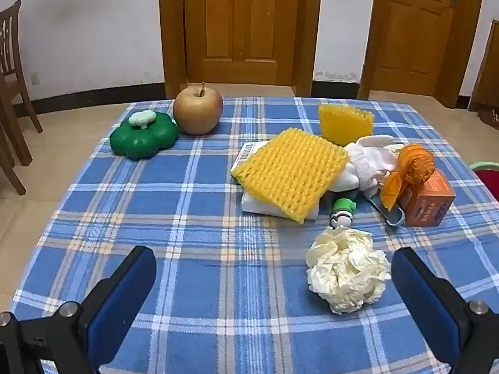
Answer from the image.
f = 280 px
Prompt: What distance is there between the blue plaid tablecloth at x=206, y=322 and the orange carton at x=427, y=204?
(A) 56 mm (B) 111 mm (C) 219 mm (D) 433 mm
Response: C

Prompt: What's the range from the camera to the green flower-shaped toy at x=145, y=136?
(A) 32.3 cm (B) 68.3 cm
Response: A

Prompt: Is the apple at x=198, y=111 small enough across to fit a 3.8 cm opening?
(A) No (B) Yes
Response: A

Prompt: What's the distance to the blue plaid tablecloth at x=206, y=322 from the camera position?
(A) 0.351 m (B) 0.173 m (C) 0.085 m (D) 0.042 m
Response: B

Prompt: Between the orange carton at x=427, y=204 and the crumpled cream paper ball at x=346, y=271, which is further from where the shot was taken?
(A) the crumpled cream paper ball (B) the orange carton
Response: B

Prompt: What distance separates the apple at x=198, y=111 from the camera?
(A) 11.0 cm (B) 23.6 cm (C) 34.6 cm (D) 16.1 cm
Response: C

